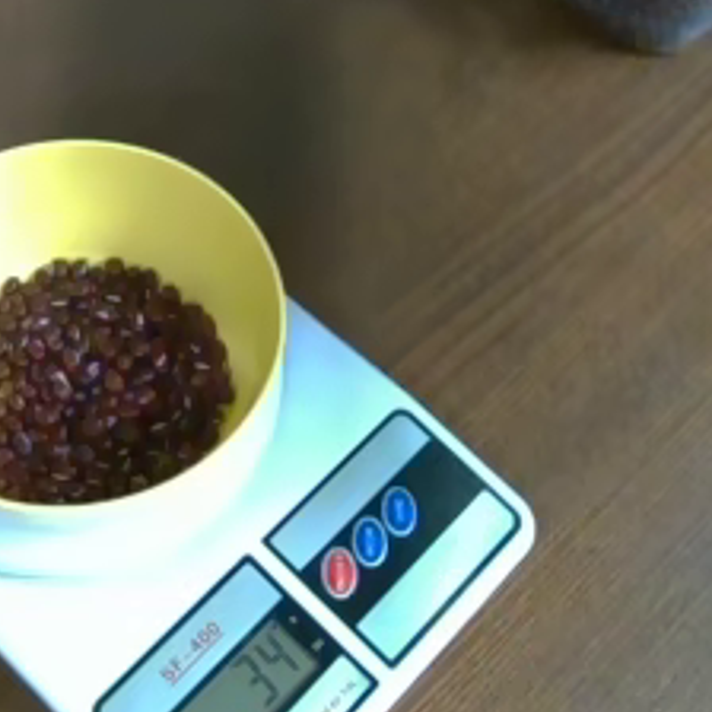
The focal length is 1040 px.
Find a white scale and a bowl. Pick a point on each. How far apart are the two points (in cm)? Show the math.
White scale: pixel (224, 662), depth ~ 30.9 cm
Bowl: pixel (96, 201), depth ~ 32.3 cm
Offset across the image ~ 14.6 cm
Depth offset = 32.3 - 30.9 = 1.4 cm
Straight-line distance = sqrt(offset across the image**2 + depth offset**2) = sqrt(14.6**2 + 1.4**2) = 14.7 cm
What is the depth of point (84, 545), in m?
0.299
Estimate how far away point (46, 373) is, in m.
0.317
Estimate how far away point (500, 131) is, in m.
0.430
